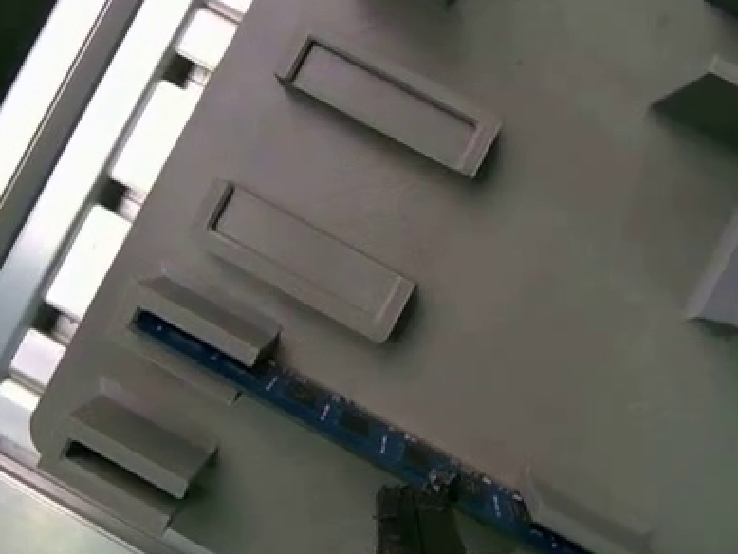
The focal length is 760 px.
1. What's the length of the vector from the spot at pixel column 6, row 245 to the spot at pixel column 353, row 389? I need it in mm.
About 107 mm.
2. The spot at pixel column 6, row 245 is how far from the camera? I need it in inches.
About 8.4 in.
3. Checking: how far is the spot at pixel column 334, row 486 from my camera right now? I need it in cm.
About 20.6 cm.
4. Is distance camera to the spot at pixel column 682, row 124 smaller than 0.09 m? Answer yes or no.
No.
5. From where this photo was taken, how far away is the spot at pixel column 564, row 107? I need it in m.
About 0.198 m.
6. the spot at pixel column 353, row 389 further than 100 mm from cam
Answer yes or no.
Yes.
